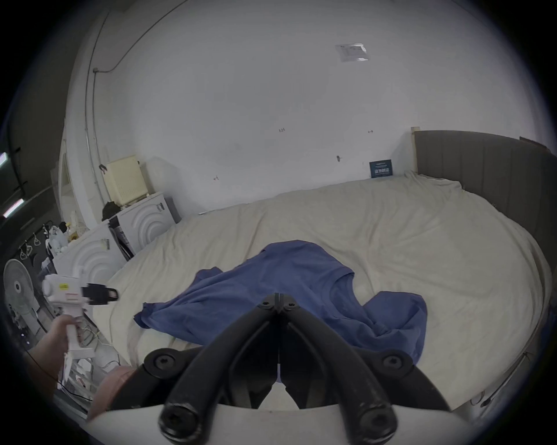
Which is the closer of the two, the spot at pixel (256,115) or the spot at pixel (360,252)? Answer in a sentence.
The nearer to the camera, of the spot at pixel (256,115) and the spot at pixel (360,252), is the spot at pixel (360,252).
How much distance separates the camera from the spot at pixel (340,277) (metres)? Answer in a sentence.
The distance between the lens and the spot at pixel (340,277) is 0.34 metres.
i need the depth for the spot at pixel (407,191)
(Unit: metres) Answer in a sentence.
The depth of the spot at pixel (407,191) is 0.63 metres.
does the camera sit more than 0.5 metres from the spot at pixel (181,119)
yes
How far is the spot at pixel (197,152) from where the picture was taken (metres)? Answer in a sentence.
The camera sees the spot at pixel (197,152) at a depth of 1.23 metres.
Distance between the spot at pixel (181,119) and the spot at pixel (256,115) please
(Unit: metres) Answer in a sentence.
The real-world distance between the spot at pixel (181,119) and the spot at pixel (256,115) is approximately 0.72 metres.
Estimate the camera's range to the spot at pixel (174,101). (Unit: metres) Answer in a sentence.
The distance from the camera to the spot at pixel (174,101) is 1.04 metres.
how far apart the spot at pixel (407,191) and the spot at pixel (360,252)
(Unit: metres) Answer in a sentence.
The Euclidean distance from the spot at pixel (407,191) to the spot at pixel (360,252) measures 0.52 metres.
